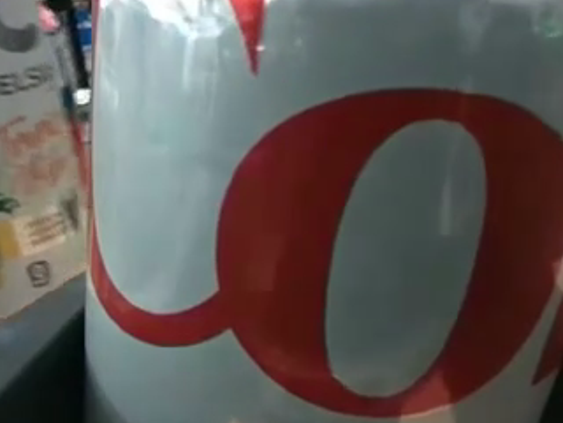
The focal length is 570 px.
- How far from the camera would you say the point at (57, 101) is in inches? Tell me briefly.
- In this image, the depth of the point at (57, 101) is roughly 8.1 inches.
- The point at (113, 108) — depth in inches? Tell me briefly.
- The camera is separated from the point at (113, 108) by 2.4 inches.
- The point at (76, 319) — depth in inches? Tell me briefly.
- The point at (76, 319) has a depth from the camera of 3.1 inches.
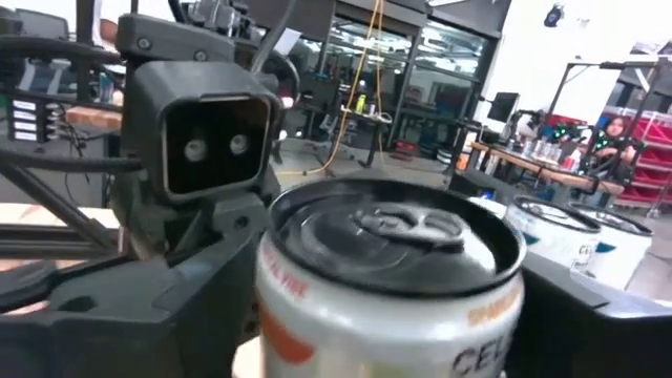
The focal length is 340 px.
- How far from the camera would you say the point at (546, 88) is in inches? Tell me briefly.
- In this image, the depth of the point at (546, 88) is roughly 161.6 inches.
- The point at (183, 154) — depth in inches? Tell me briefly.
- The camera is separated from the point at (183, 154) by 5.3 inches.
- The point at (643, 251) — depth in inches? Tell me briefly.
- The point at (643, 251) has a depth from the camera of 9.3 inches.
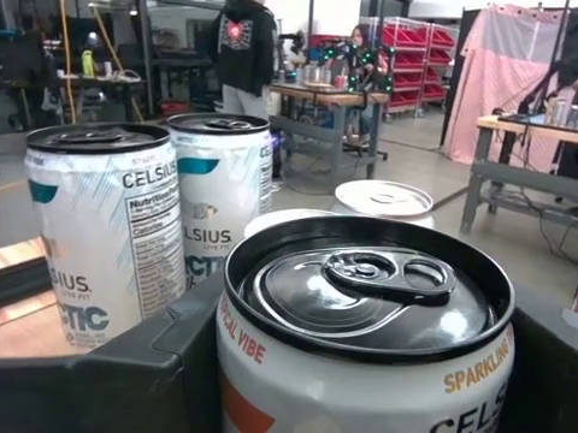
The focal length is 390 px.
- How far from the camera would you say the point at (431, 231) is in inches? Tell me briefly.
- In this image, the depth of the point at (431, 231) is roughly 3.5 inches.
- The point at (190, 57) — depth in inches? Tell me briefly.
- The camera is separated from the point at (190, 57) by 187.2 inches.
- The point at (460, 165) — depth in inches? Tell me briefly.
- The point at (460, 165) has a depth from the camera of 158.0 inches.
